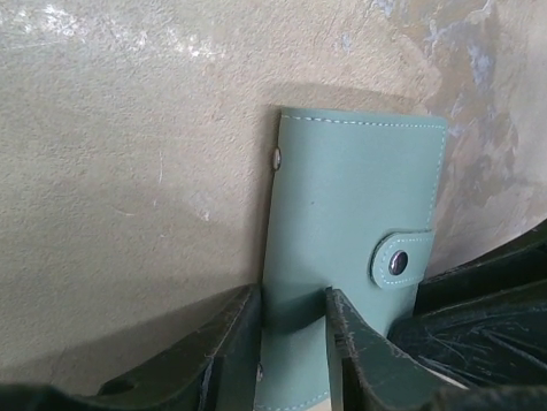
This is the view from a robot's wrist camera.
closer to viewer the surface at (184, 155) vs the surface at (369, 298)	The surface at (184, 155).
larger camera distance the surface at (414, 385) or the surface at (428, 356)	The surface at (428, 356).
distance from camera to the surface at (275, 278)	0.144 m.
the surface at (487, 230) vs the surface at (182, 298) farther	The surface at (487, 230).
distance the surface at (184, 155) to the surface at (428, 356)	0.120 m.
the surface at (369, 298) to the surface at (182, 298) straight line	0.068 m.
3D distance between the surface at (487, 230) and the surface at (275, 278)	0.159 m.
